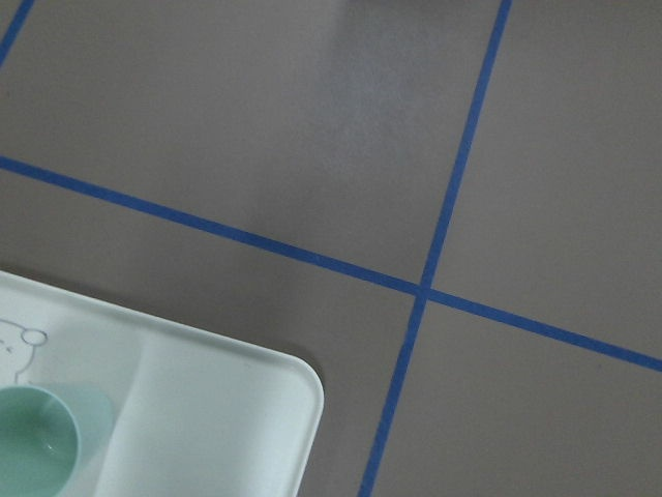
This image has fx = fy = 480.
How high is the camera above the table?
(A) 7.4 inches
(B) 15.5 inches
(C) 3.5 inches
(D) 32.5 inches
B
